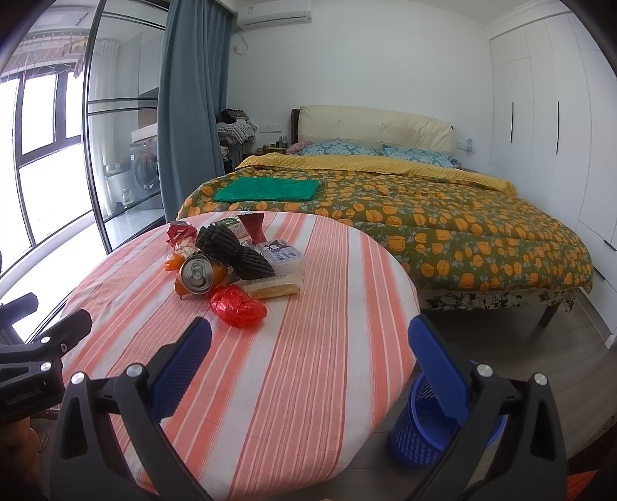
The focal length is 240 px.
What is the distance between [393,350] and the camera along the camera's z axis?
255mm

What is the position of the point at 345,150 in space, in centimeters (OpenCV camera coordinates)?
(32.9, -93.9, 194.4)

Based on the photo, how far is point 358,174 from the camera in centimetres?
111.6

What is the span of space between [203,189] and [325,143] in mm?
1582

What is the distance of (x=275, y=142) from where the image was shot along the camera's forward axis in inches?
96.74

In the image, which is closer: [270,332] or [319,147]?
[270,332]

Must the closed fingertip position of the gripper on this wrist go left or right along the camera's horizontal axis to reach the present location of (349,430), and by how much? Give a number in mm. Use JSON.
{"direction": "right", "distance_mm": 37}

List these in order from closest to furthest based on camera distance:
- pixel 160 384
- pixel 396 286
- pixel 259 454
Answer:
pixel 160 384 → pixel 259 454 → pixel 396 286

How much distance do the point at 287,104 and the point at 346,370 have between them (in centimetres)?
268.1

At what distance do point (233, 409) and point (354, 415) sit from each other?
116mm

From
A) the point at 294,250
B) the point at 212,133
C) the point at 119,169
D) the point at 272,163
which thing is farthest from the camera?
the point at 119,169

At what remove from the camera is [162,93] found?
124.5 cm

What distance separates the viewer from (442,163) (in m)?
1.793

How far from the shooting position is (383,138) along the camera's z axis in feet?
6.794

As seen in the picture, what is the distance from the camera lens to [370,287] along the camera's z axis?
0.366m

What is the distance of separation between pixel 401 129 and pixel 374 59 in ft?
2.882

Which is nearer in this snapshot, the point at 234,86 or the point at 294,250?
the point at 294,250

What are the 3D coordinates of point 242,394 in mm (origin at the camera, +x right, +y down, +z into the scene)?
(-66, 139, 203)

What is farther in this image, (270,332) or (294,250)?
(294,250)

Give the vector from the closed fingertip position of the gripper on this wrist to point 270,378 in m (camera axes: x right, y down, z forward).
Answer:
(-0.041, 0.092, 0.095)

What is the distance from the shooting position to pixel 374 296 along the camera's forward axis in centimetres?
34.6

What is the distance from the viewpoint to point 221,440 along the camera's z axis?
0.509ft

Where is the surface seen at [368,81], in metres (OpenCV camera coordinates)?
(0.638, -1.835, 1.943)

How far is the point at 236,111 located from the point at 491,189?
2.494m

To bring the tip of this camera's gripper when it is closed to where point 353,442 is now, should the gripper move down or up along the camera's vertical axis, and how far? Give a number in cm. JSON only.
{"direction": "down", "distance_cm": 13.2}

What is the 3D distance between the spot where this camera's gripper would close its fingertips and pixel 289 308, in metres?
0.200

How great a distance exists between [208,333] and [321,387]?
0.515ft
